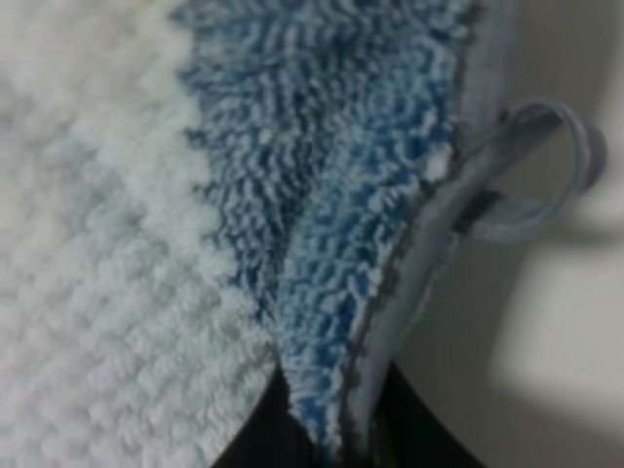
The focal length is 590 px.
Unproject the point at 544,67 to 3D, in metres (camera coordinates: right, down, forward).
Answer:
(0.040, -0.029, 0.105)

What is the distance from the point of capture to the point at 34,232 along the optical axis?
0.354 ft

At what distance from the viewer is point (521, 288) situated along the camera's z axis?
115 mm

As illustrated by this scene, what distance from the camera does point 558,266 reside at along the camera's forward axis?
0.113m

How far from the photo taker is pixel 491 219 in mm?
109

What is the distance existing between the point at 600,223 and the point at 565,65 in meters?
0.029

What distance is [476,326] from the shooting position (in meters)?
0.116

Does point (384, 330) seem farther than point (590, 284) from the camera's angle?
No

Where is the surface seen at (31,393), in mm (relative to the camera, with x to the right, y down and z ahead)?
(-52, 29, 110)

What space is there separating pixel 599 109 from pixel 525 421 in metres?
0.060

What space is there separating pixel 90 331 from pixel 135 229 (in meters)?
0.020

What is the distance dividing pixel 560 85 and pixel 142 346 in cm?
8.7

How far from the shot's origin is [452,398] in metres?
0.120

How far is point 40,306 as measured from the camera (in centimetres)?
10.9

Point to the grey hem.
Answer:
[409, 284]

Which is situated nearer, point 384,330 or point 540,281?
point 384,330

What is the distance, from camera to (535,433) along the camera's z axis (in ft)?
0.372
